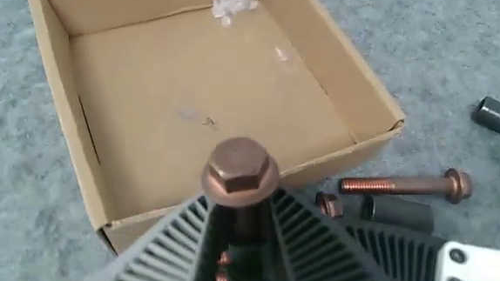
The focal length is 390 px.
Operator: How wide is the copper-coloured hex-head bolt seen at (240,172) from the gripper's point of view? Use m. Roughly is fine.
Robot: Maybe 0.02 m.
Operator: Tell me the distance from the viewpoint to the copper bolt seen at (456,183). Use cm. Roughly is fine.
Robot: Close to 22 cm.
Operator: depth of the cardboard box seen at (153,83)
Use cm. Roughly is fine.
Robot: Looks like 24 cm.
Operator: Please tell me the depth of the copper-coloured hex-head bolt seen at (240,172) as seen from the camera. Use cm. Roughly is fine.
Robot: Depth: 10 cm.
